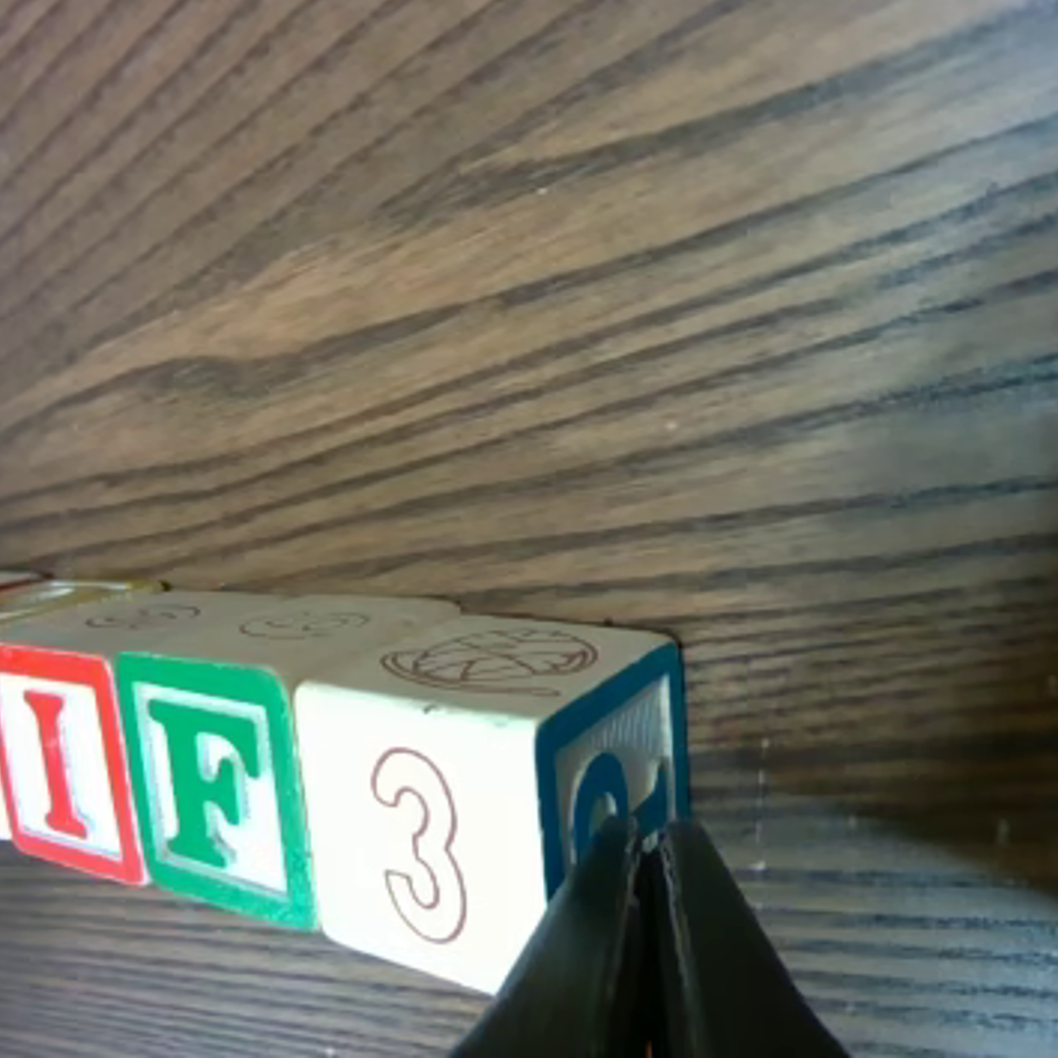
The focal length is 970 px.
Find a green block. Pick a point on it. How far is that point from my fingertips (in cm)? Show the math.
Where the fingertips would meet: pixel (640, 871), depth ~ 9.5 cm
Green block: pixel (204, 709), depth ~ 10.7 cm
Ahead = object depth - fingertip depth = 10.7 - 9.5 = 1.2 cm
Right of the fingertips ~ -4.9 cm
Down from the fingertips ~ -1.3 cm
Total distance = sqrt(ahead**2 + right**2 + down**2) = sqrt(1.2**2 + (-4.9)**2 + (-1.3)**2) = 5.2 cm
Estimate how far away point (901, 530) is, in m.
0.10
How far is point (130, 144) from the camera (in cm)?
14.3
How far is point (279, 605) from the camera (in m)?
0.13
